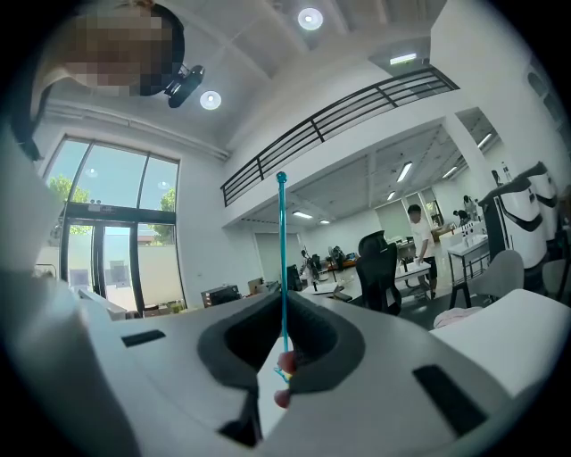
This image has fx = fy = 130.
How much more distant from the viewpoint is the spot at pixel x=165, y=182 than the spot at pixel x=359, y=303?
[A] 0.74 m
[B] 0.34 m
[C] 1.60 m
C
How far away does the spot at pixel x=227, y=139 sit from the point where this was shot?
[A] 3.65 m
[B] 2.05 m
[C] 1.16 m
A
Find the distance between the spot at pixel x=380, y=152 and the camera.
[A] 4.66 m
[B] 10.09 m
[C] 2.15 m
C
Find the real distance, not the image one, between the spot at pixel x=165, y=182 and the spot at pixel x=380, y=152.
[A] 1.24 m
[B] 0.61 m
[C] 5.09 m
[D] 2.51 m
C
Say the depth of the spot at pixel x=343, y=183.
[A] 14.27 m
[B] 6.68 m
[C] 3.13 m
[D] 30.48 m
C
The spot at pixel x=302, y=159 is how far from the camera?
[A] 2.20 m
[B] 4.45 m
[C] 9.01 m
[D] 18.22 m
A
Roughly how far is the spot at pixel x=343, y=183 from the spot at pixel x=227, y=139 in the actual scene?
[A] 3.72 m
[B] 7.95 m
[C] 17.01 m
A
